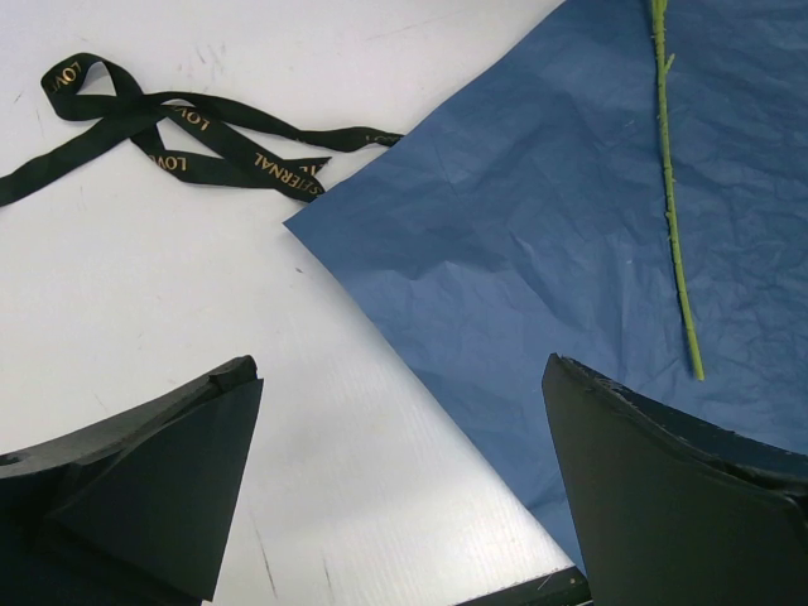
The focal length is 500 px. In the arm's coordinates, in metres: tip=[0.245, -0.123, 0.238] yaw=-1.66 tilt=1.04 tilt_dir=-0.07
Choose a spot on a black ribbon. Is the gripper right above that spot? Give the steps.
Black ribbon: pixel (130, 114)
Spot straight below the gripper: (414, 379)
Error right in the picture ≈ -0.229 m
Error up in the picture ≈ 0.213 m
Picture right, in the arm's axes = (cos(yaw), sin(yaw)) = (cos(-1.66), sin(-1.66)) = (-0.089, -0.996)
Picture up, in the arm's axes = (-sin(yaw), cos(yaw)) = (0.996, -0.089)
Move = error right × picture right + error up × picture up = -0.229 × (-0.089, -0.996) + 0.213 × (0.996, -0.089) = (0.233, 0.209) m
Target = tip + move = (0.245, -0.123) + (0.233, 0.209) = (0.478, 0.086) m
Length of the move = √(0.233² + 0.209²) = 0.313 m
Lined up (within 0.02 m)? 0.313 ≥ 0.02, so no
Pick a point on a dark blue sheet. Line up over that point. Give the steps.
Dark blue sheet: pixel (500, 243)
Spot straight below the gripper: (414, 379)
Error right in the picture ≈ 0.066 m
Error up in the picture ≈ 0.102 m
Picture right, in the arm's axes = (cos(yaw), sin(yaw)) = (cos(-1.66), sin(-1.66)) = (-0.089, -0.996)
Picture up, in the arm's axes = (-sin(yaw), cos(yaw)) = (0.996, -0.089)
Move = error right × picture right + error up × picture up = 0.066 × (-0.089, -0.996) + 0.102 × (0.996, -0.089) = (0.096, -0.075) m
Target = tip + move = (0.245, -0.123) + (0.096, -0.075) = (0.341, -0.198) m
Length of the move = √(0.096² + (-0.075)²) = 0.122 m
Already lined up (within 0.02 m)? 0.122 ≥ 0.02, so no
